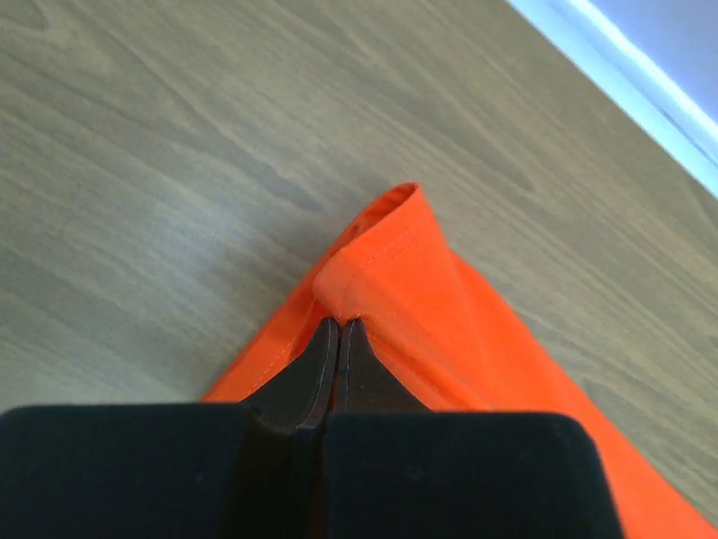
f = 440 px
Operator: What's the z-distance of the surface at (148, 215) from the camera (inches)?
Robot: around 7.5 inches
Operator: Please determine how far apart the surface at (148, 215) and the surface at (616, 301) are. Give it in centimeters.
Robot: around 24.7 centimeters
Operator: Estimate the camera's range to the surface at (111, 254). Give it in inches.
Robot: around 7.4 inches
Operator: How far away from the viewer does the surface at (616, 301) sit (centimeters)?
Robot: around 24.7 centimeters
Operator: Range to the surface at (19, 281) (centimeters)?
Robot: around 18.0 centimeters
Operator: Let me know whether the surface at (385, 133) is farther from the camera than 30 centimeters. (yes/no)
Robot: no
